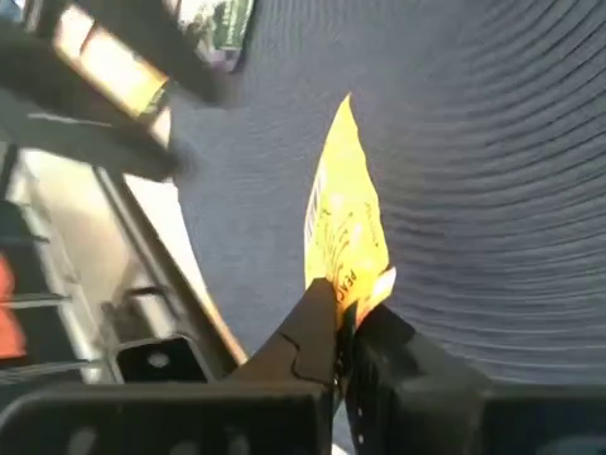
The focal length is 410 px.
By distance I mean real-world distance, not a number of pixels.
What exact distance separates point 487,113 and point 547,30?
28 millimetres

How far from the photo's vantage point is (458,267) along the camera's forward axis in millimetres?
134

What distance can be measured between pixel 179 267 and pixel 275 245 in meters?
0.092

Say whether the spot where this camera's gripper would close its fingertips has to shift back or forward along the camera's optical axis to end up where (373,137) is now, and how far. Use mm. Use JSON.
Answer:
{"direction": "forward", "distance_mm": 54}

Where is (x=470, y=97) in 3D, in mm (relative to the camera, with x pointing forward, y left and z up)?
(137, -56, 43)

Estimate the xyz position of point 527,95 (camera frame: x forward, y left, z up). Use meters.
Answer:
(0.125, -0.068, 0.040)

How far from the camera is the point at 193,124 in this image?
10.03 inches

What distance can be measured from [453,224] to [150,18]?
0.106 metres

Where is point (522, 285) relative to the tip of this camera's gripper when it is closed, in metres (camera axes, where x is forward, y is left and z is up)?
(0.011, -0.054, 0.002)

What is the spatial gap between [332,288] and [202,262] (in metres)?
0.162

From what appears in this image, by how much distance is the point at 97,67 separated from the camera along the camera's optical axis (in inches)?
14.35

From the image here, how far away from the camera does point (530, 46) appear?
0.412ft

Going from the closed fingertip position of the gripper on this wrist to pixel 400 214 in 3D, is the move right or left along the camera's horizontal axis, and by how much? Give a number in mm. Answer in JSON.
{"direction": "right", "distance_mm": 26}

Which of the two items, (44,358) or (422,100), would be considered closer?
(422,100)

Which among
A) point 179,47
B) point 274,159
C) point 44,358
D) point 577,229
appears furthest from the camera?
point 44,358

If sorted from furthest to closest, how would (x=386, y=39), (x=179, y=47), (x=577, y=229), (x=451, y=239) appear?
(x=386, y=39) > (x=451, y=239) > (x=577, y=229) > (x=179, y=47)

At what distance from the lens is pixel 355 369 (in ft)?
0.265

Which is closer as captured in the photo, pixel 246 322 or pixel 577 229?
pixel 577 229

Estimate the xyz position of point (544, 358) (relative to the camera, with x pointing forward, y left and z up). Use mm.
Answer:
(115, -68, -37)

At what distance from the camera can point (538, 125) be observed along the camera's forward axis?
0.399 feet

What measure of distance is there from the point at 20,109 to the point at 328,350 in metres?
0.078

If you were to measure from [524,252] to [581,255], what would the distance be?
1.4cm

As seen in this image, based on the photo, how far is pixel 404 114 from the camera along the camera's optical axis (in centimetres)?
15.4

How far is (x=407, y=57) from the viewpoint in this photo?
0.509ft

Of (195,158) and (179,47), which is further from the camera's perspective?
(195,158)

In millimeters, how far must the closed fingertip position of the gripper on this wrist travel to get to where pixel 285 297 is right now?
86

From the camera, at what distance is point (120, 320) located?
9.17 inches
